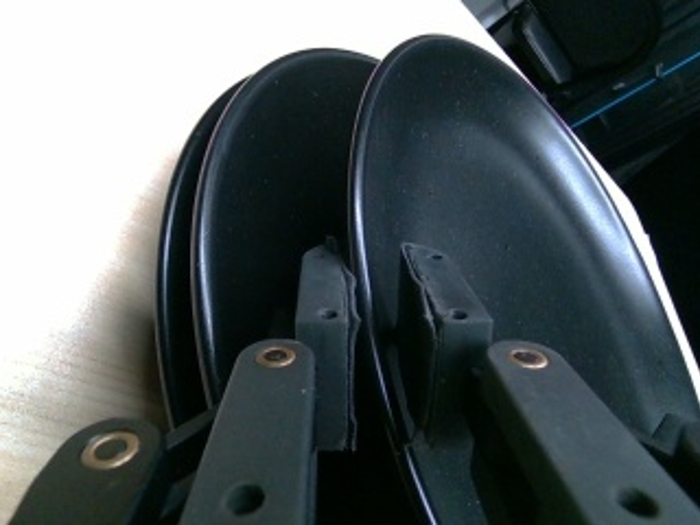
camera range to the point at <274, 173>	4.6 in
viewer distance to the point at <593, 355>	8.4 in
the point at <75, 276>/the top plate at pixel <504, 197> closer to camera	the point at <75, 276>
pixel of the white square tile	not in frame
